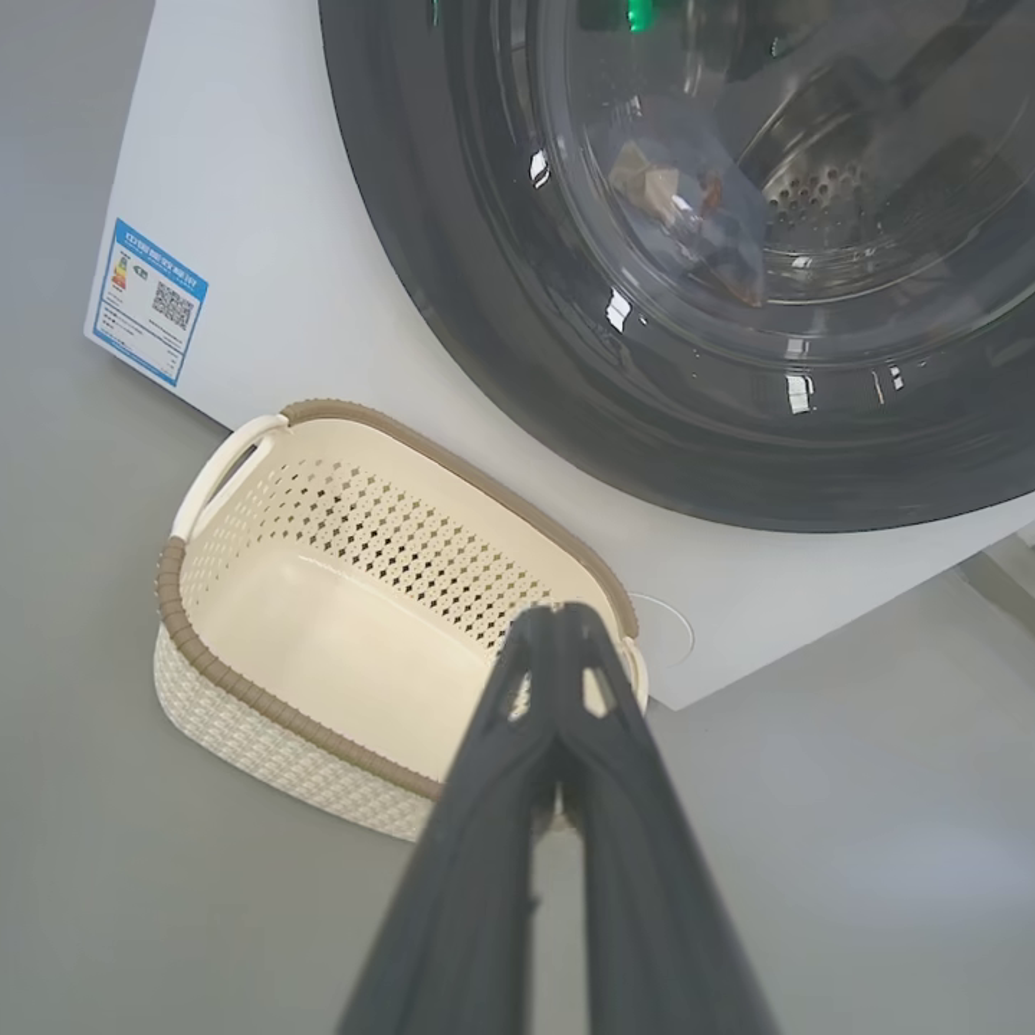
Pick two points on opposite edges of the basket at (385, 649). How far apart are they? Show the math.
Real size: about 23.9 cm
Edge pixels: (297, 796), (488, 478)
Size in pixels = sqrt((488 - 297)^2 + (796 - 478)^2) = 371 px
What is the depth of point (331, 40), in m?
0.324
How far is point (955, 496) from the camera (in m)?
0.400
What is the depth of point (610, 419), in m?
0.422
